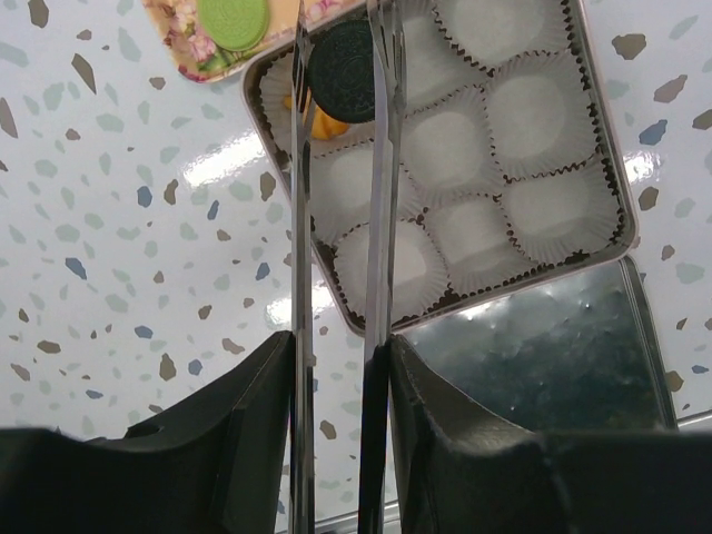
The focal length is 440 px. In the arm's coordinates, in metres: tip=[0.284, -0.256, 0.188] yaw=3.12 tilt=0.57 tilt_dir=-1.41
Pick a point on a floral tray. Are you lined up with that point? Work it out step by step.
Floral tray: pixel (201, 60)
Going straight down, the gripper lands at: (376, 237)
Offset right in the image ≈ -0.119 m
Offset up in the image ≈ 0.118 m
Image right, in the arm's axes = (cos(yaw), sin(yaw)) = (cos(3.12), sin(3.12)) = (-1.000, 0.022)
Image up, in the arm's axes = (-sin(yaw), cos(yaw)) = (-0.022, -1.000)
Move = offset right × image right + offset up × image up = -0.119 × (-1.000, 0.022) + 0.118 × (-0.022, -1.000) = (0.116, -0.121) m
New position = tip + move = (0.284, -0.256) + (0.116, -0.121) = (0.400, -0.377) m
Length of the move = √(0.116² + (-0.121)²) = 0.168 m
Lined up (within 0.02 m)? 0.168 ≥ 0.02, so no
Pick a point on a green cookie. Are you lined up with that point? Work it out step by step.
Green cookie: pixel (236, 22)
Going straight down, the gripper lands at: (376, 237)
Offset right in the image ≈ -0.090 m
Offset up in the image ≈ 0.138 m
Image right, in the arm's axes = (cos(yaw), sin(yaw)) = (cos(3.12), sin(3.12)) = (-1.000, 0.022)
Image up, in the arm's axes = (-sin(yaw), cos(yaw)) = (-0.022, -1.000)
Move = offset right × image right + offset up × image up = -0.090 × (-1.000, 0.022) + 0.138 × (-0.022, -1.000) = (0.087, -0.140) m
New position = tip + move = (0.284, -0.256) + (0.087, -0.140) = (0.371, -0.396) m
Length of the move = √(0.087² + (-0.140)²) = 0.165 m
Lined up (within 0.02 m)? 0.165 ≥ 0.02, so no
